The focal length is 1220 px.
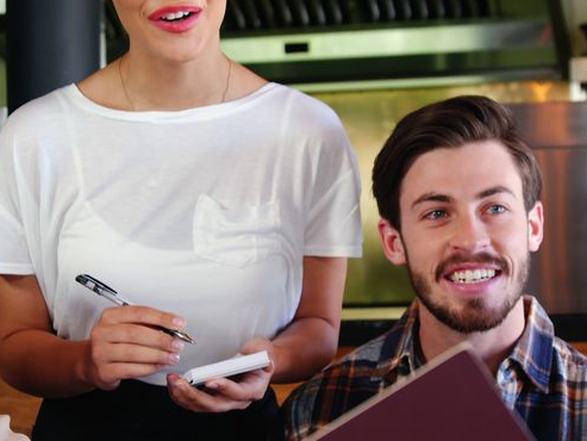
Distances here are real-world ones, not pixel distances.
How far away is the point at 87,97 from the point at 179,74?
0.47 ft

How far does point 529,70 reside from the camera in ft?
16.2

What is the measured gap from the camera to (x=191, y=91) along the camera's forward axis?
65.5 inches

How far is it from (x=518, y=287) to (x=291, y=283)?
31 cm

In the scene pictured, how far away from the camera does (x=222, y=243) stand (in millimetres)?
1619

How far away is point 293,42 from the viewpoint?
15.7 feet

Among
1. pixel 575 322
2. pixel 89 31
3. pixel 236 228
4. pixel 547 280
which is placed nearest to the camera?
pixel 236 228

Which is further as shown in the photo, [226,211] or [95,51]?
[95,51]

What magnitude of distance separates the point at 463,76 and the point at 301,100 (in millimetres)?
3289

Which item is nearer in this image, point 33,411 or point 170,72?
point 170,72

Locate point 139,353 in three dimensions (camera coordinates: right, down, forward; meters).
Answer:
(-0.18, 0.16, 1.46)

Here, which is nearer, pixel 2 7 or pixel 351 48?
pixel 2 7

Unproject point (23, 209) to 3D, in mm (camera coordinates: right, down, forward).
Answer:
(-361, -15, 1678)

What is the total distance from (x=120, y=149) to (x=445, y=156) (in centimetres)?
43

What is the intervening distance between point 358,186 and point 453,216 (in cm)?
18

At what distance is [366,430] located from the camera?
0.75m

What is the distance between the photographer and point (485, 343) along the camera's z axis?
63.4 inches

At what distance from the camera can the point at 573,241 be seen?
14.3 feet

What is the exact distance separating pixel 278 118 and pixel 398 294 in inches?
141

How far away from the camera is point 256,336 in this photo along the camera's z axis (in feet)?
5.34

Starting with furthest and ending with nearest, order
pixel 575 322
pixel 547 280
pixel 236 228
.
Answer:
1. pixel 547 280
2. pixel 575 322
3. pixel 236 228

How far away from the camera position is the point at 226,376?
1441 millimetres

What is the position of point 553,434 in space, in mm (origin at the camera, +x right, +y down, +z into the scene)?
(336, 277, 1556)
